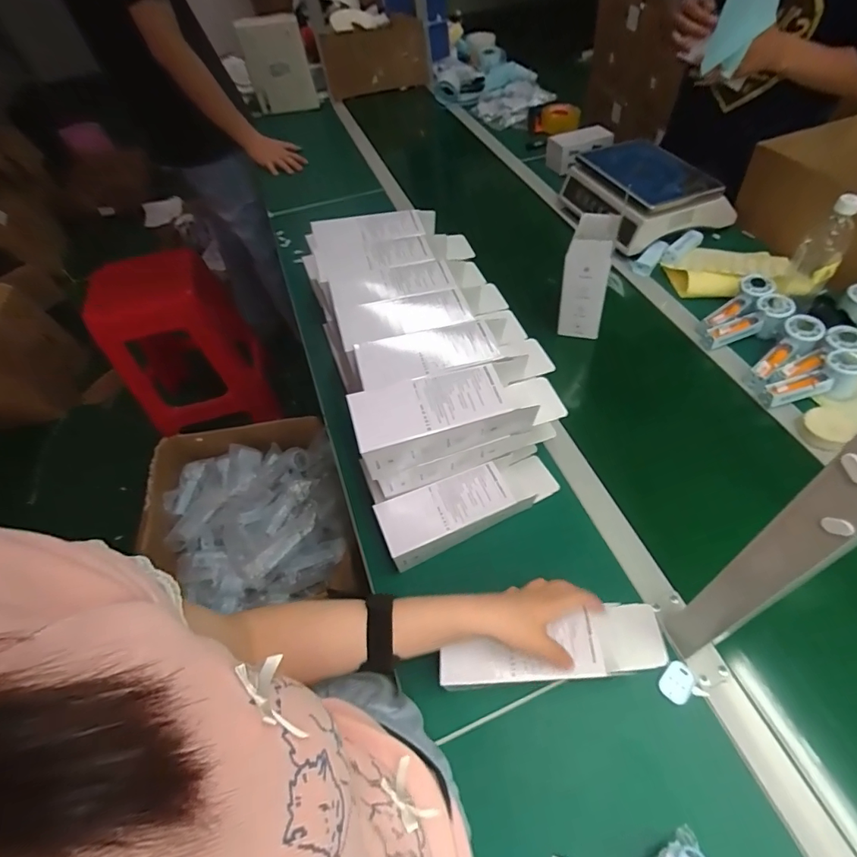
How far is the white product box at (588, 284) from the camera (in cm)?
81.3
